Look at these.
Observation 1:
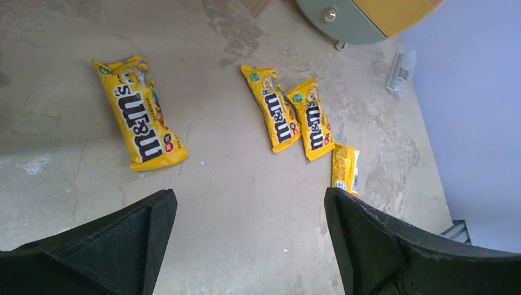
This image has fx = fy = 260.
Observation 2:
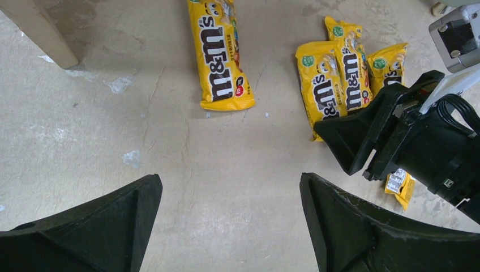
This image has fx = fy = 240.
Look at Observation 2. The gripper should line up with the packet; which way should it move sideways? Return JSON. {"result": "right"}
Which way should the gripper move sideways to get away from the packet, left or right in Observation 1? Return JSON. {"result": "right"}
